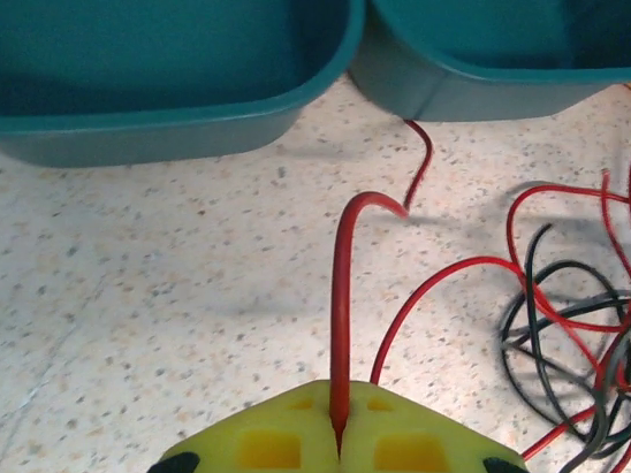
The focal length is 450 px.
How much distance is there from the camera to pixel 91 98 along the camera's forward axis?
7.81 inches

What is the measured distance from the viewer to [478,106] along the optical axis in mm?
204

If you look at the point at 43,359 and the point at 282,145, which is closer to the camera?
the point at 43,359

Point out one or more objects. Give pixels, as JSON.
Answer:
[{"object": "red cable", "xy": [343, 267]}]

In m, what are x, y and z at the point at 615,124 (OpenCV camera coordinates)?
(0.182, -0.068, 0.263)

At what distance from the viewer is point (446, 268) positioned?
21.6cm

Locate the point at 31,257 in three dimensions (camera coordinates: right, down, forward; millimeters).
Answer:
(-114, 8, 183)

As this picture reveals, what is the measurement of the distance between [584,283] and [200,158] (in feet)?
0.678

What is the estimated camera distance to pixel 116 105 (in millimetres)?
200

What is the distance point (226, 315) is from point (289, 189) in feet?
0.212

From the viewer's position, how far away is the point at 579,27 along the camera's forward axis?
0.821ft

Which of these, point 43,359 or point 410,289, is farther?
point 410,289

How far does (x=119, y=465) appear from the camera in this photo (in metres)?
0.173

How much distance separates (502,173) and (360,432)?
0.205 meters

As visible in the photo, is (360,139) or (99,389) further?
(360,139)

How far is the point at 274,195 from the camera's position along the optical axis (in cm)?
21.0

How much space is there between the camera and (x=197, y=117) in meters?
0.141

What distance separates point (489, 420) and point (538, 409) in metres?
0.027
